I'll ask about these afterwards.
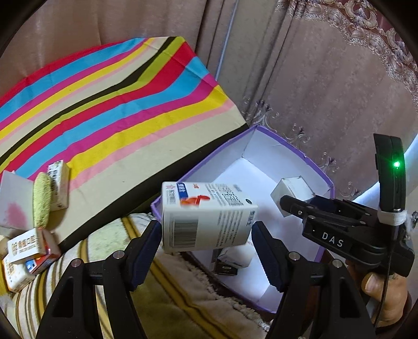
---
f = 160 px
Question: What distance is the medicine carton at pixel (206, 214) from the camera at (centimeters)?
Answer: Approximately 9.8cm

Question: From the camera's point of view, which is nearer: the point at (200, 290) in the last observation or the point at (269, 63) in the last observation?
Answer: The point at (200, 290) in the last observation

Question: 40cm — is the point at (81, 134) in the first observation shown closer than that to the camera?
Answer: Yep

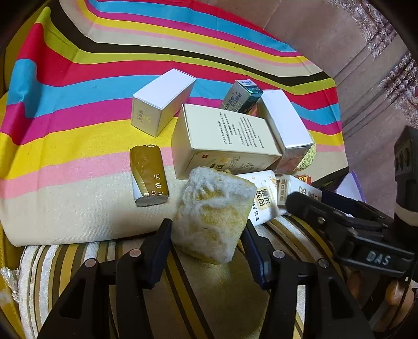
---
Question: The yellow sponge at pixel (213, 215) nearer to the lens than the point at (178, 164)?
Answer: Yep

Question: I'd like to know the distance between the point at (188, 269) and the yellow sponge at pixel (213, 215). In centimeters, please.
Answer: Approximately 4.5cm

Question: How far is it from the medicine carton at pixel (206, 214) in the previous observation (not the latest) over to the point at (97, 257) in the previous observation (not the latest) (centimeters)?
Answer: Approximately 12.0cm

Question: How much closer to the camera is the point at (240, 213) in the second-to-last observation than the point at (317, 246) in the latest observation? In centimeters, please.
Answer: 2.3cm

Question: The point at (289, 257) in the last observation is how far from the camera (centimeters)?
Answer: Approximately 6.8cm

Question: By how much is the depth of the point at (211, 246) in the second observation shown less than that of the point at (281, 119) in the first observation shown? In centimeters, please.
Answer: 76.8cm

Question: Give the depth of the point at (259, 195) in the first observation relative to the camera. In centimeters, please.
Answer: Approximately 37.1cm

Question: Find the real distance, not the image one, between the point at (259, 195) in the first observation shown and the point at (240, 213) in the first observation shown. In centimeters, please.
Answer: Approximately 28.8cm

